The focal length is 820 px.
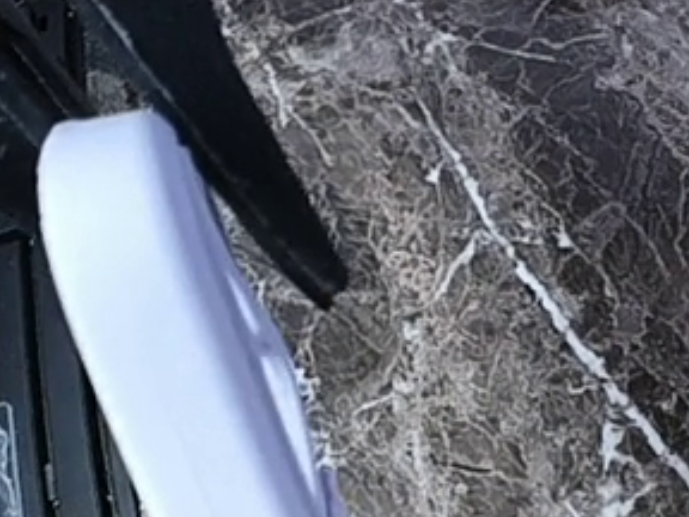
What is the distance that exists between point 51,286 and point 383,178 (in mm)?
180

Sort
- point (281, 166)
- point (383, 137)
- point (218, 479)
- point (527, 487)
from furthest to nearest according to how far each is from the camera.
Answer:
point (383, 137), point (527, 487), point (281, 166), point (218, 479)

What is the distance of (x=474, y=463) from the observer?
0.33m

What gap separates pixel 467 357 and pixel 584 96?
0.494 feet

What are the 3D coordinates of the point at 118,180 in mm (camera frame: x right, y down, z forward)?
(-18, -6, 64)

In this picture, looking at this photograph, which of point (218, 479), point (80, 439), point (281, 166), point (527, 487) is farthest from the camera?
point (80, 439)

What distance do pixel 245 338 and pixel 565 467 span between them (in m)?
0.28

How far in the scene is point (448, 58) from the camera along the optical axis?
42.8 cm

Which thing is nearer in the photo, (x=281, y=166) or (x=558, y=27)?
(x=281, y=166)

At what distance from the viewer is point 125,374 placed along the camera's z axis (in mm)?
64

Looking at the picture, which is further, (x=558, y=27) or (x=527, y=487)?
(x=558, y=27)

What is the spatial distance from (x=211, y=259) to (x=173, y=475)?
1.8 centimetres

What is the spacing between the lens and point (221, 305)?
0.216ft

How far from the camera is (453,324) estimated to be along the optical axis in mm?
360

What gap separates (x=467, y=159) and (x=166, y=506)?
347mm

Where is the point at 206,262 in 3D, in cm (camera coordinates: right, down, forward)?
(-1.1, 0.0, 6.6)

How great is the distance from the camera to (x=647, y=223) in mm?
363

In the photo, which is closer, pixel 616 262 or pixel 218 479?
pixel 218 479

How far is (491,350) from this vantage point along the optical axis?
0.35 meters

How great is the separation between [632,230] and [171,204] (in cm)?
33.2

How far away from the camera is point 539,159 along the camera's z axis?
0.39 meters

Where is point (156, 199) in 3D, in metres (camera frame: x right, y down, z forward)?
(-0.015, -0.005, 0.065)

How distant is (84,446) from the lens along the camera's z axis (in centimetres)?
36.2
